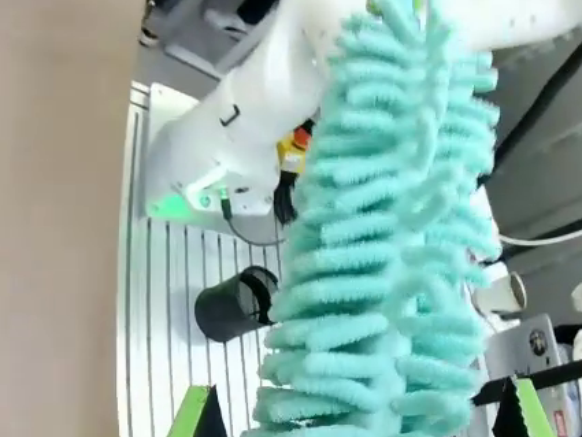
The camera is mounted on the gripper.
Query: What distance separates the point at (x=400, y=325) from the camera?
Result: 6.0 inches.
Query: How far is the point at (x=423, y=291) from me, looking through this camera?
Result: 6.3 inches.
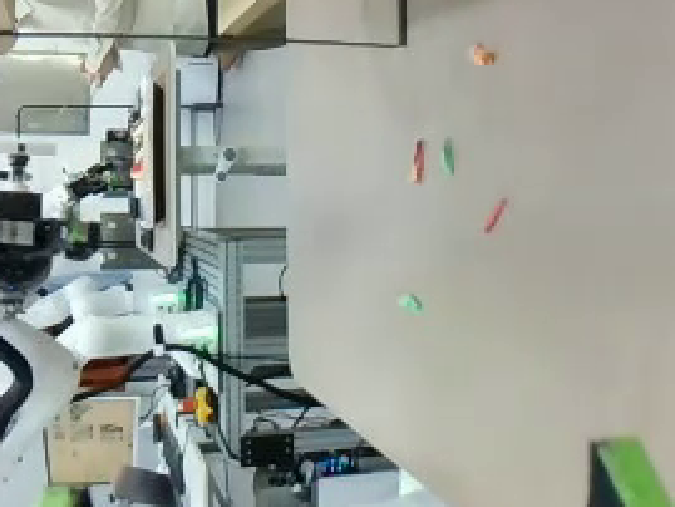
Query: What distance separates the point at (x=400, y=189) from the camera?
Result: 30.1 inches.
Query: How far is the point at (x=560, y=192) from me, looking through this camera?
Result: 20.5 inches.
